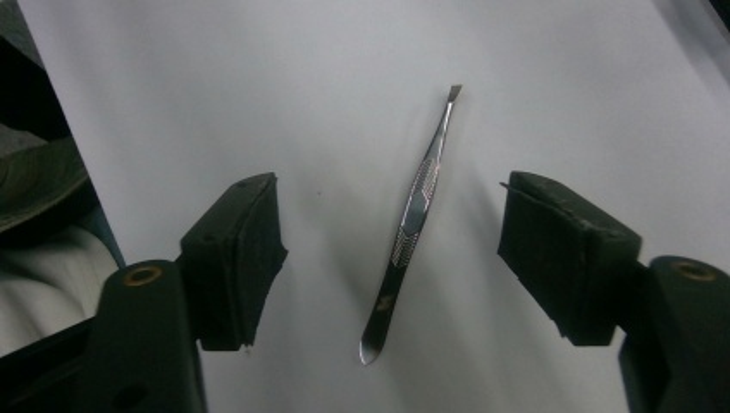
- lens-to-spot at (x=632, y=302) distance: 67 millimeters.
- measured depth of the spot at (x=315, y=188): 119 millimeters.
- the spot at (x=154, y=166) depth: 123 millimeters.
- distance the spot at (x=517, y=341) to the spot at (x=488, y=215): 38 millimeters.
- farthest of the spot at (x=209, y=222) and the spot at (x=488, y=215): The spot at (x=488, y=215).
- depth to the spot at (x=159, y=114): 125 millimeters.
